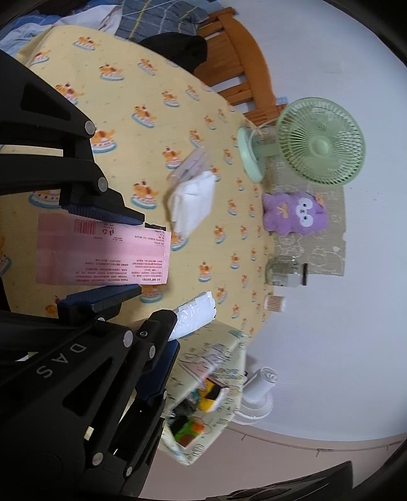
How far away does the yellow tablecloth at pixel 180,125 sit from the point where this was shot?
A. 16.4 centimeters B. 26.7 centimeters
B
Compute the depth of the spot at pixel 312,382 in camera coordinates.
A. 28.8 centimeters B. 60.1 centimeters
B
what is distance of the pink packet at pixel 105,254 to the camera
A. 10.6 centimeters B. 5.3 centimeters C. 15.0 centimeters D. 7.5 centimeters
A
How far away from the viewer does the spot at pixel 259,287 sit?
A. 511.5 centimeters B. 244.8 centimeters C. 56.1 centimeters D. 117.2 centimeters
C
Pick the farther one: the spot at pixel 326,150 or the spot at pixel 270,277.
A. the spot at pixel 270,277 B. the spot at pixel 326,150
A
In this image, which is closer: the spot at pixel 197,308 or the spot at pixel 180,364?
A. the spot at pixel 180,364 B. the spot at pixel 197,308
B
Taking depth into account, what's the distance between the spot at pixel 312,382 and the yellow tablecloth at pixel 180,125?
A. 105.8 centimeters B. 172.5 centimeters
A
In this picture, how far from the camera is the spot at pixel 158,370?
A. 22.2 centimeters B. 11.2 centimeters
B
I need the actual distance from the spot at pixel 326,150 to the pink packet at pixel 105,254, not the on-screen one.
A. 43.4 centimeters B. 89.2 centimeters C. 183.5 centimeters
A
